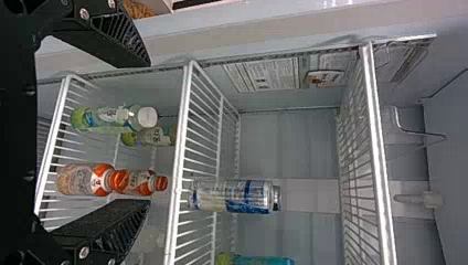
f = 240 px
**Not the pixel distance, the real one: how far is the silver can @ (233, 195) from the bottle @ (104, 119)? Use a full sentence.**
The silver can @ (233, 195) and the bottle @ (104, 119) sit about 30.0 cm from each other.

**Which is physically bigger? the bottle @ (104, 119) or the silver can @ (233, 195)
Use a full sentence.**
Of the bottle @ (104, 119) and the silver can @ (233, 195), the one you would call bigger is the bottle.

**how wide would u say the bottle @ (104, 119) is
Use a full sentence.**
The breadth of the bottle @ (104, 119) is about 5.2 cm.

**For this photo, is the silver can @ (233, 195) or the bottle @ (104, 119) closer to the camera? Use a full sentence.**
Checking the silver can @ (233, 195) against the bottle @ (104, 119), the one with less depth is the silver can.

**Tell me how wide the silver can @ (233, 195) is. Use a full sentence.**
For the silver can @ (233, 195), the width is 4.8 cm.

